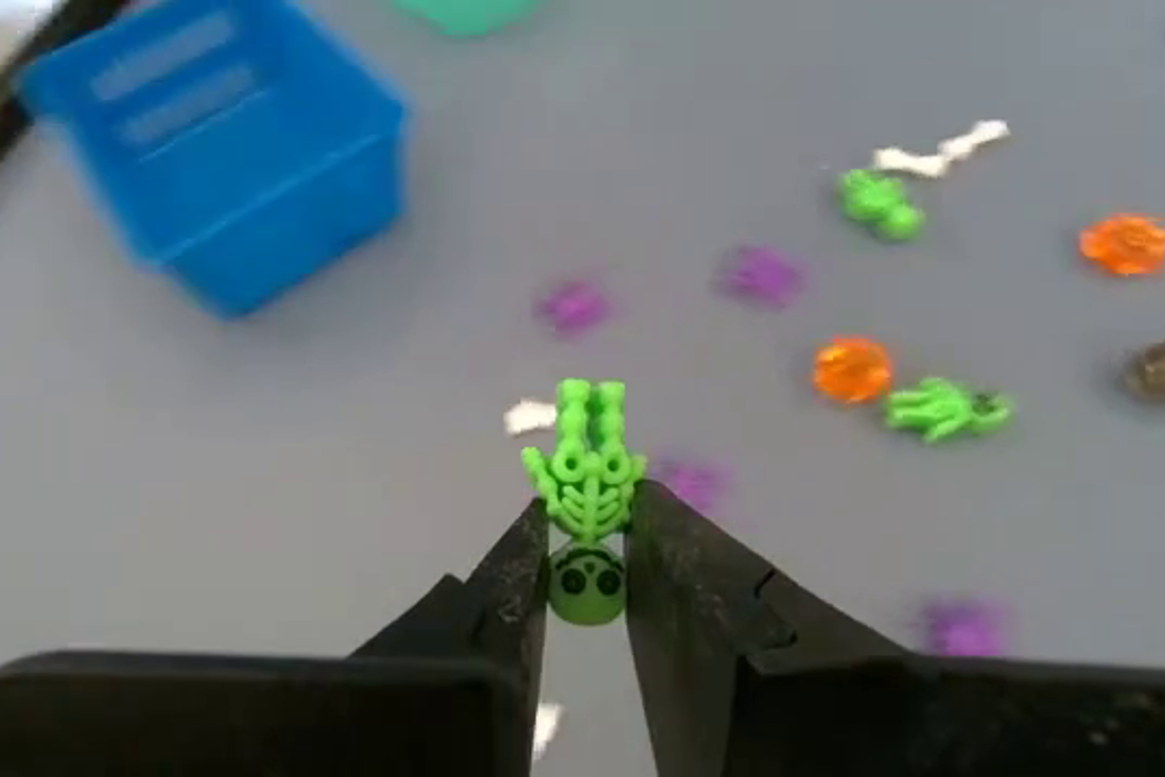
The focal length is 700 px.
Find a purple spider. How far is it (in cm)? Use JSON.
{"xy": [762, 278], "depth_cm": 27.3}
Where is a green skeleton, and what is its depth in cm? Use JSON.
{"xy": [936, 409], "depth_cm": 23.0}
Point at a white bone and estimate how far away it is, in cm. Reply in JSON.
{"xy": [532, 417], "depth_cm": 25.3}
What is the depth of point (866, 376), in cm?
24.4
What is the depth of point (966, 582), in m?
0.212
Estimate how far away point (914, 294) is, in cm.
26.4
